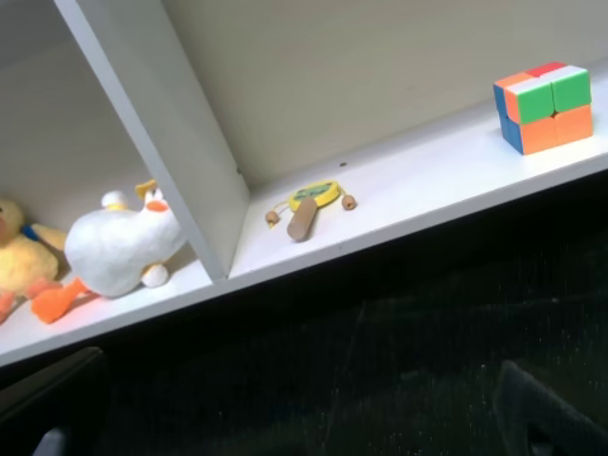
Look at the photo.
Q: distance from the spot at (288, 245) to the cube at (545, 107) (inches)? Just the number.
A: 8.7
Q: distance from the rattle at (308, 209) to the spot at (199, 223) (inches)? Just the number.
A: 3.8
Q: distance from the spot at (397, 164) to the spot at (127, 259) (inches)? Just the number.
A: 10.2
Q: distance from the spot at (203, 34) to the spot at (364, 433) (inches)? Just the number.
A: 15.5
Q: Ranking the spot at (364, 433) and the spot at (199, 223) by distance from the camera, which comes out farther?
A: spot at (199, 223)
